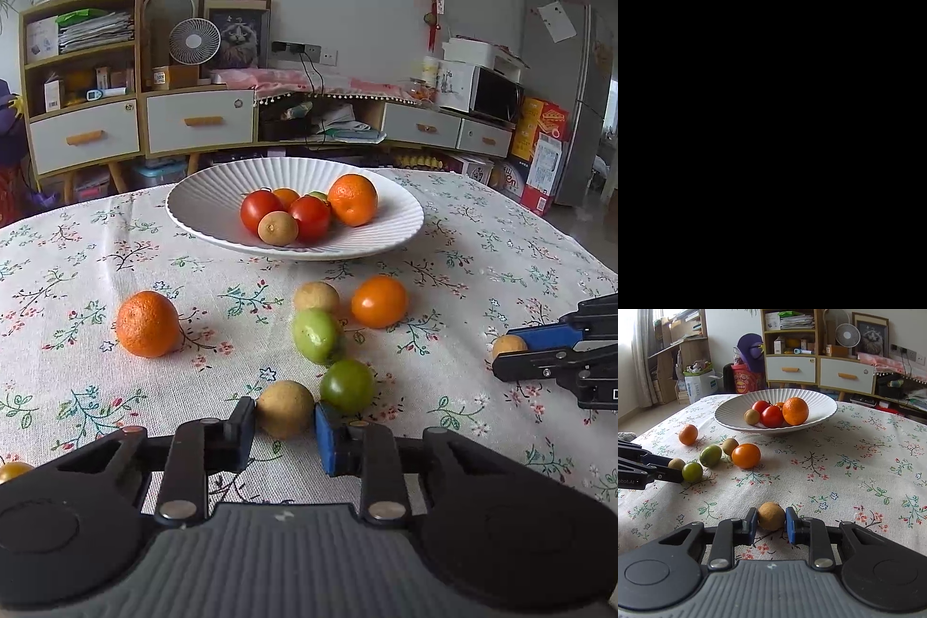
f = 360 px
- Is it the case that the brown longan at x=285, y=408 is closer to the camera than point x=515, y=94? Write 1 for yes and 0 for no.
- 1
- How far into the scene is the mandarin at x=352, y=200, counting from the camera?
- 0.267 m
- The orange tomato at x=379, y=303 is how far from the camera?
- 0.209 m
